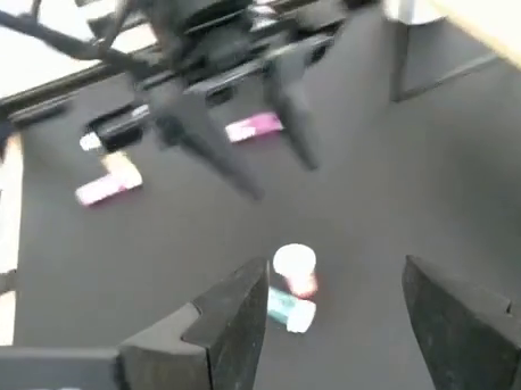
The side of the gripper that the white round cap at (294, 259) is on is the left.
The camera depth at the white round cap at (294, 259) is 300 millimeters.
